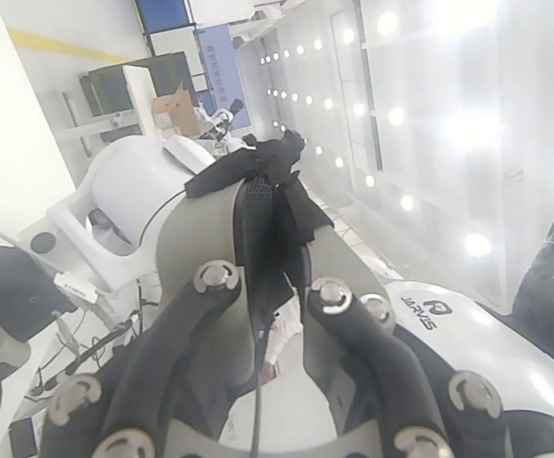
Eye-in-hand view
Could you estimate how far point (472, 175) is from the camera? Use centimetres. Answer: 534.6 cm
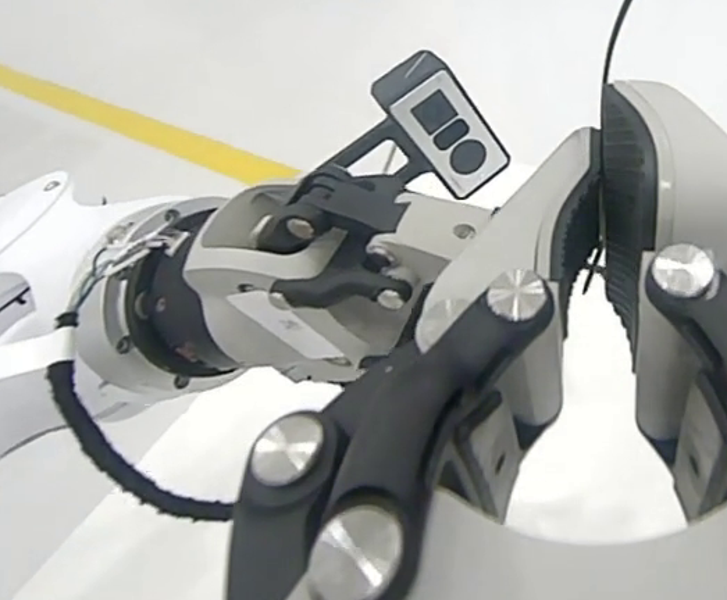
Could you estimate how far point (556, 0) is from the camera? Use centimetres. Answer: 198.0 cm
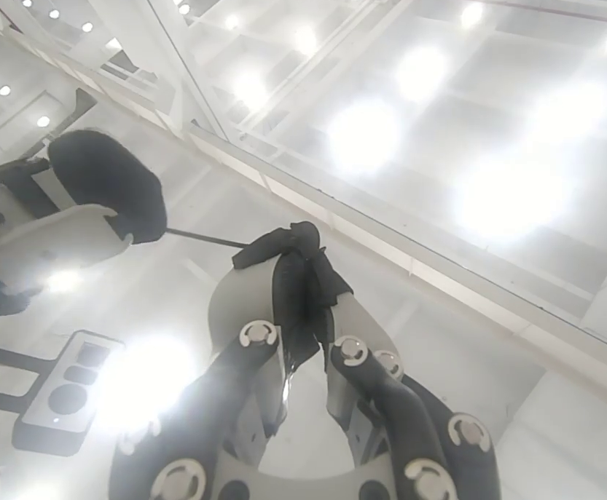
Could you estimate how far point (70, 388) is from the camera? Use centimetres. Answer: 19.1 cm
